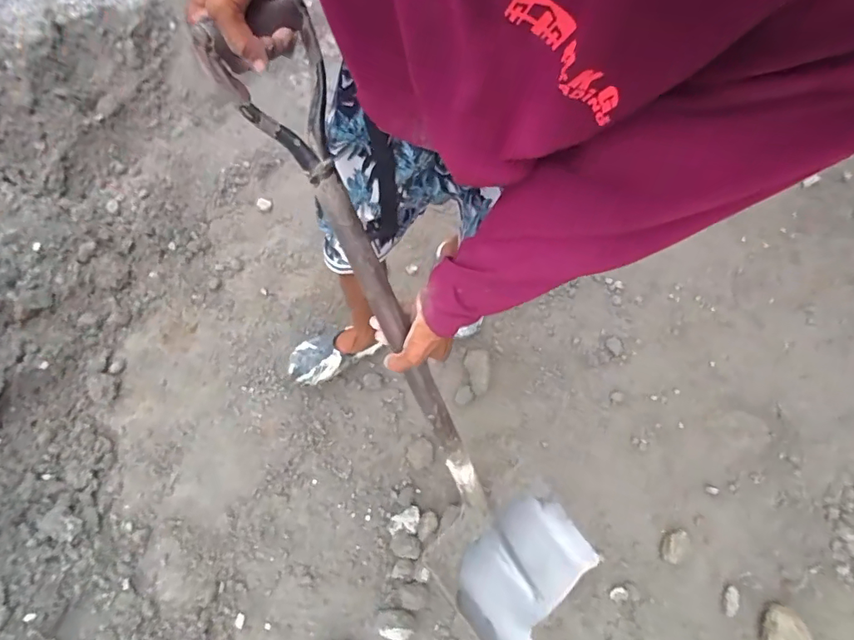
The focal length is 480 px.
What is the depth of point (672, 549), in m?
1.087
